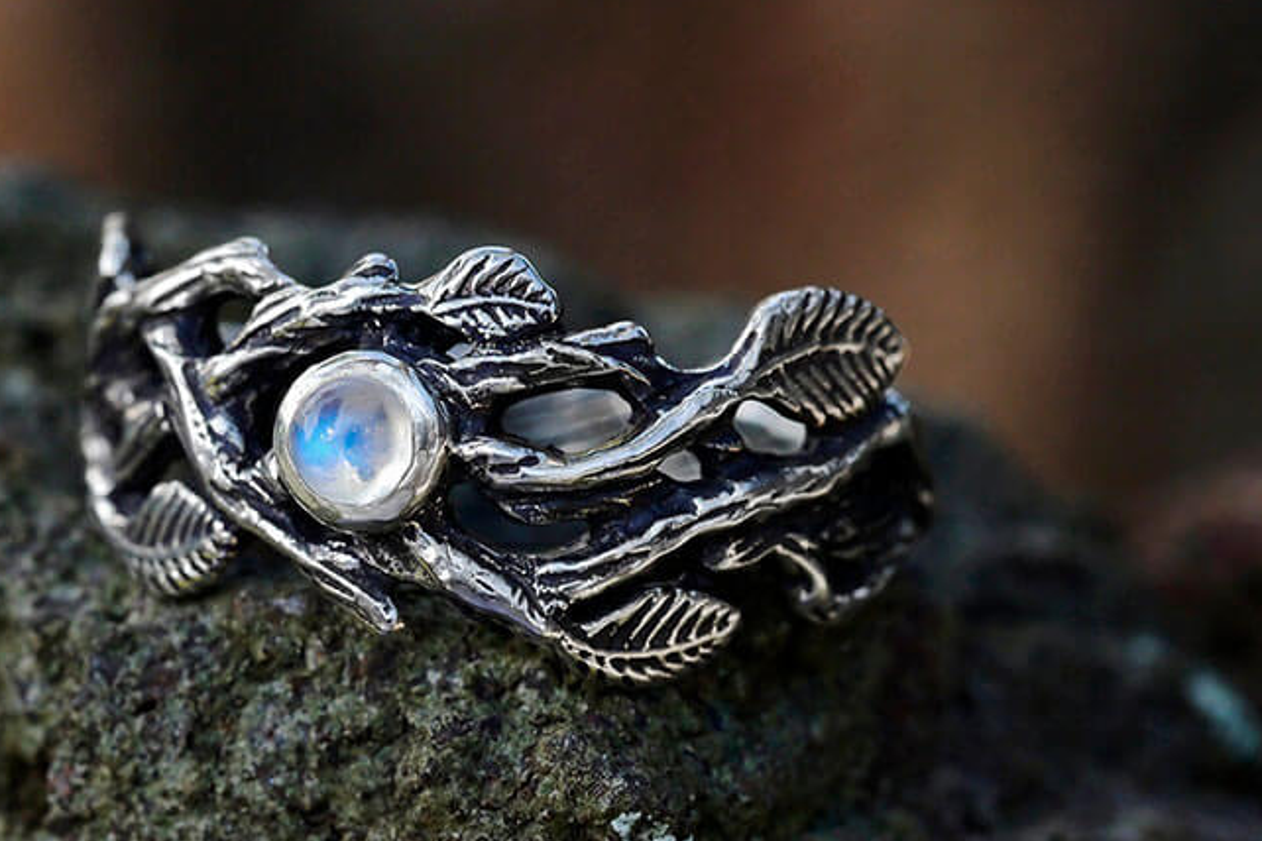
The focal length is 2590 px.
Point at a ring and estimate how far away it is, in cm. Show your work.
Location: (494, 450)
Endpoints: (87, 397), (924, 498)
Apparent span = √((924 - 87)² + (498 - 397)²) = 843 px
Physical span ≈ 2.1 cm
Depth = focal length × physical span / apparent span = 2590 × 2.1 / 843 = 6.5 cm
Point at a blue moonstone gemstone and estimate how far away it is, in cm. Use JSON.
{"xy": [358, 439], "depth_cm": 6.5}
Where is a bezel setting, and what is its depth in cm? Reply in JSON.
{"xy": [411, 427], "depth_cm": 6.4}
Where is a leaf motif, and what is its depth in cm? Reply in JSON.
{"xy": [653, 635], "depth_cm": 6.4}
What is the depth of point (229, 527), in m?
0.067
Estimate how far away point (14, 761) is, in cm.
6.8
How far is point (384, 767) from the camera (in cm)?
6.3
